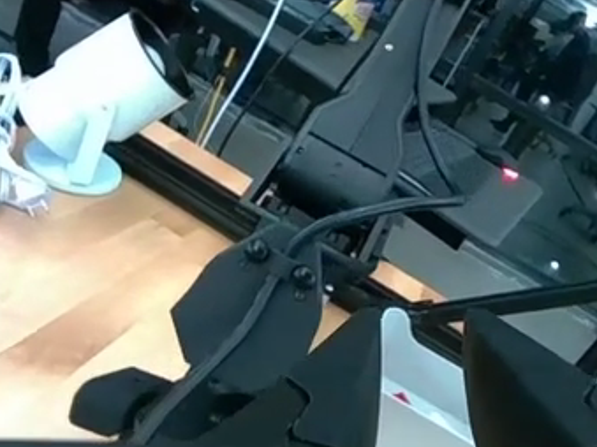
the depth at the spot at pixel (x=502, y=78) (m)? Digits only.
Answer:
3.36
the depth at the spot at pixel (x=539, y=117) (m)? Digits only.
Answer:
3.32
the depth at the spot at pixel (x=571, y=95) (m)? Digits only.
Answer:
3.24
